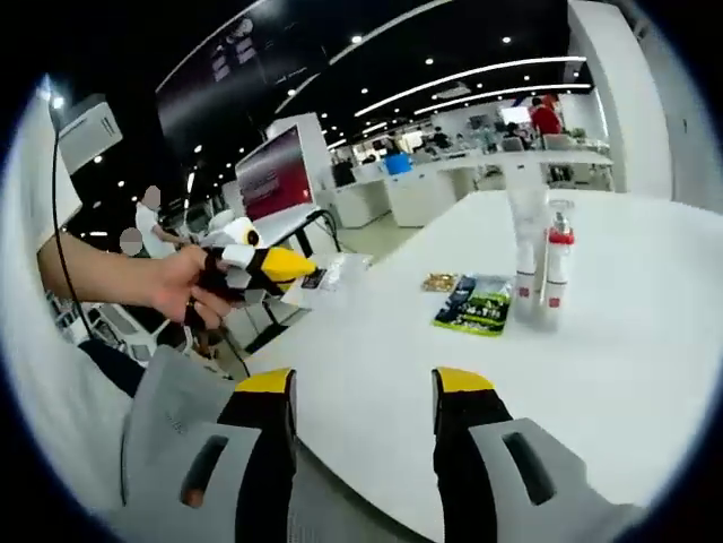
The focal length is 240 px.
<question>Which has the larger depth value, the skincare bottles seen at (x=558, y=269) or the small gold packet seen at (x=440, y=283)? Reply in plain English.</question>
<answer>That would be the small gold packet.</answer>
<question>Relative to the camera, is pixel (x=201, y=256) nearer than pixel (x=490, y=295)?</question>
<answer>Yes</answer>
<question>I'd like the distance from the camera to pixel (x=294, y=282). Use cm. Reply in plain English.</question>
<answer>Its depth is about 21.5 cm.</answer>
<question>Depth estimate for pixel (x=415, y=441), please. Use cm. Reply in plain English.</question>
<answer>That's 20.0 cm.</answer>
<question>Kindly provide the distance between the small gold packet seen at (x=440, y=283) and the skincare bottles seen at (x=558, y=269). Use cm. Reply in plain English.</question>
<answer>Best guess: 25.6 cm.</answer>
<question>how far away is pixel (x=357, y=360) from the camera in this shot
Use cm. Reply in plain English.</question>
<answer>Looks like 34.2 cm.</answer>
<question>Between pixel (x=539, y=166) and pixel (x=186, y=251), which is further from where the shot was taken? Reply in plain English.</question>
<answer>Pixel (x=539, y=166), it's more distant.</answer>
